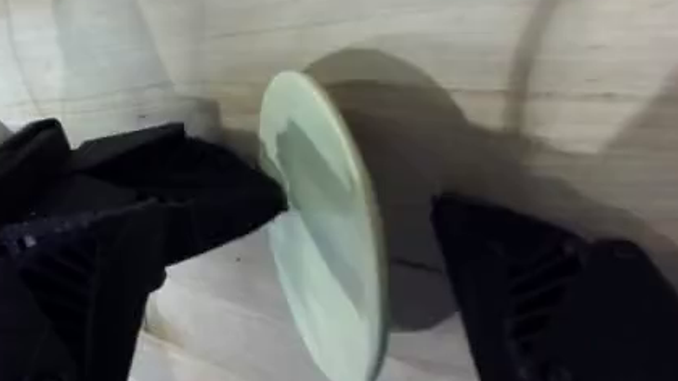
The surface at 654,129 sits 16 centimeters from the camera.
Between the surface at 147,36 and the surface at 652,8, the greater distance from the camera belongs to the surface at 147,36.
The depth at the surface at 630,102 is 16 centimeters.
The surface at 146,0 lies at roughly 28 centimeters from the camera.
The surface at 268,314 lies at roughly 29 centimeters from the camera.
The distance between the lens and the surface at 254,267 is 29 centimeters.
